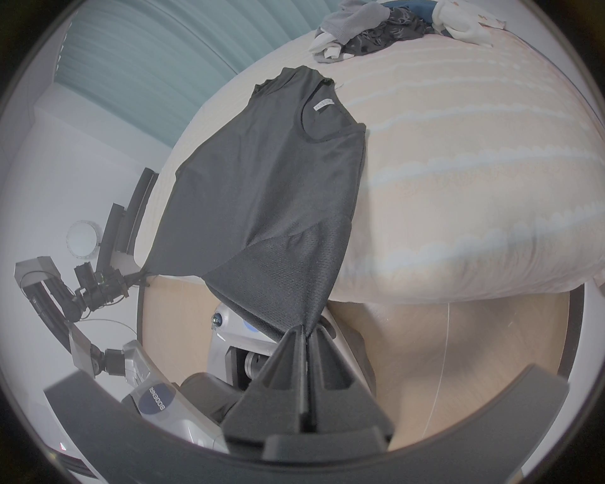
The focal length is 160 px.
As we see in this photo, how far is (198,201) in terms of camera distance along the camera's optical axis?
1.078 ft

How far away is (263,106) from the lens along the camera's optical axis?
0.31 meters

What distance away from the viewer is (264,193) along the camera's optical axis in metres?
0.20

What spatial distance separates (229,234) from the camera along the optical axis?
23.7 centimetres

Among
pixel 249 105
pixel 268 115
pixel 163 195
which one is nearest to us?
pixel 268 115

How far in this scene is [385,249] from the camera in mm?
128

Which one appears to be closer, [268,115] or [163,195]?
[268,115]

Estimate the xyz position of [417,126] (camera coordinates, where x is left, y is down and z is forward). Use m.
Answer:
(-0.127, -0.126, 0.132)

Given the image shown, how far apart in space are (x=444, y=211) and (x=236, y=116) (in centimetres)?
53.8

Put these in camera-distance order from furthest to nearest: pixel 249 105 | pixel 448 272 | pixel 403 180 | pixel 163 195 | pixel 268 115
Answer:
pixel 163 195, pixel 249 105, pixel 268 115, pixel 403 180, pixel 448 272

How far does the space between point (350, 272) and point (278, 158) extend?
172 millimetres

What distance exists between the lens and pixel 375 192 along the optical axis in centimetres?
13.9

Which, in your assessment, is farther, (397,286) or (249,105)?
(249,105)

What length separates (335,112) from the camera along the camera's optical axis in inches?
7.36

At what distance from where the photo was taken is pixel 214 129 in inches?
18.38

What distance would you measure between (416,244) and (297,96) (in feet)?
1.08

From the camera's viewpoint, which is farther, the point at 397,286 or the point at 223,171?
the point at 223,171

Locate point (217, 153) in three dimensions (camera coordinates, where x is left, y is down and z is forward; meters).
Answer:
(0.213, -0.222, 0.353)

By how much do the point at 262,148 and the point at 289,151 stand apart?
0.255 ft

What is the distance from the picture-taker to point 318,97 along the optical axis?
0.719ft

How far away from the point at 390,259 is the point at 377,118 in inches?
6.69

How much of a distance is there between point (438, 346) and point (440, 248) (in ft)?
1.51

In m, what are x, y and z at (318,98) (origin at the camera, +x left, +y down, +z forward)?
(-0.027, -0.241, 0.219)
